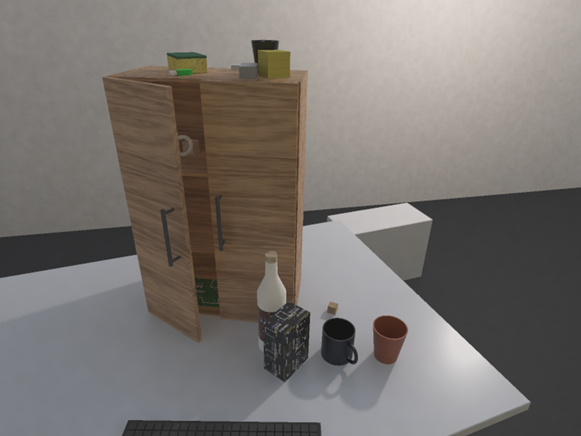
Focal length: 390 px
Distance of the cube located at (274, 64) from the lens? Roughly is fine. Maybe 895 millimeters.
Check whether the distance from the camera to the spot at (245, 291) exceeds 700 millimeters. Yes.
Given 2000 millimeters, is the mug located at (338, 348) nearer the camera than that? Yes.
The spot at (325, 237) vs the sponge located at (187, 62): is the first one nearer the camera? No.
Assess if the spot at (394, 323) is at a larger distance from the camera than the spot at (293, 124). Yes.
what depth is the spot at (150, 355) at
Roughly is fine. I'd estimate 1059 millimeters.
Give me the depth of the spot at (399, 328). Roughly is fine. The depth is 1057 millimeters.
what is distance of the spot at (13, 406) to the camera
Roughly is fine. About 916 millimeters from the camera.
